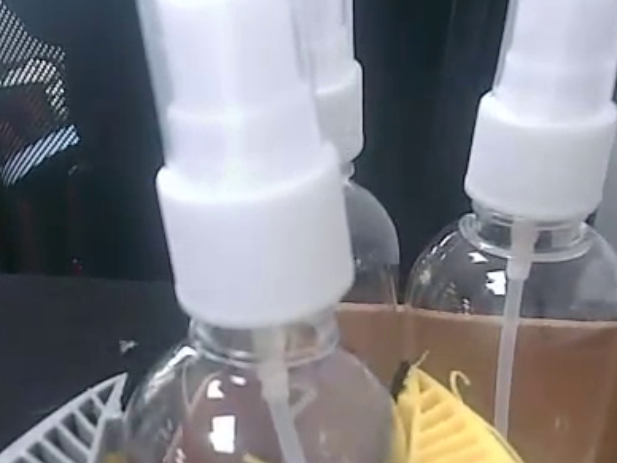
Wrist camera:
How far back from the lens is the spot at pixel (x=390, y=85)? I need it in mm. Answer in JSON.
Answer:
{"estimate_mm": 433}
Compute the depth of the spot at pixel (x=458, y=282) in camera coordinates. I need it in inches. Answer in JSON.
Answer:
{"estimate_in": 5.2}
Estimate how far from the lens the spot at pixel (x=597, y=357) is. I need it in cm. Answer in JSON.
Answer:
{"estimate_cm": 13.3}
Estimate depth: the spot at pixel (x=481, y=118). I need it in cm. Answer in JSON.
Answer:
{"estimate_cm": 12.3}
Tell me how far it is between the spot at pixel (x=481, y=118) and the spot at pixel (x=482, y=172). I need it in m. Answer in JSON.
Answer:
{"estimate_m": 0.009}
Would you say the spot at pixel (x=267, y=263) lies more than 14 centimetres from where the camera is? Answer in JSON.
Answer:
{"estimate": false}
